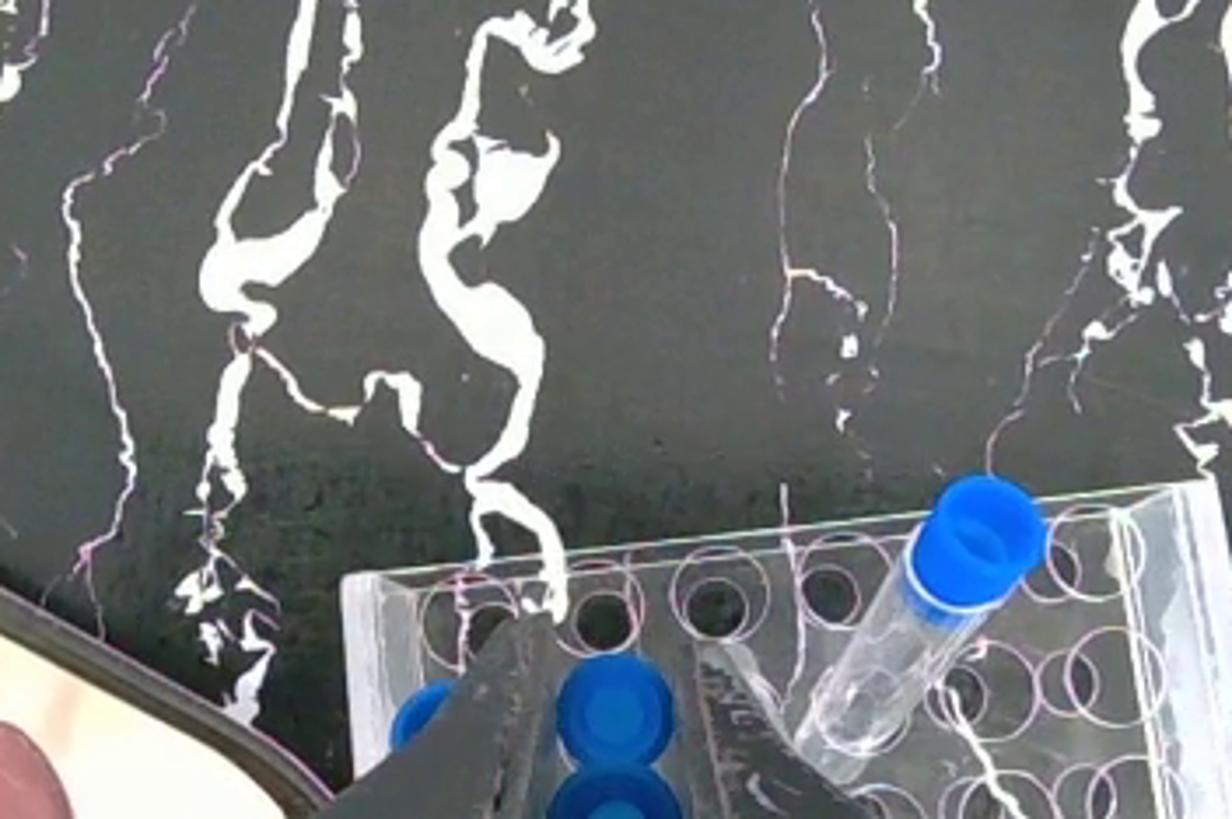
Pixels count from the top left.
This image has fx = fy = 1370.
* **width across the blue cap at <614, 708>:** 0.4 inches
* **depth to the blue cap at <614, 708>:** 5.0 inches
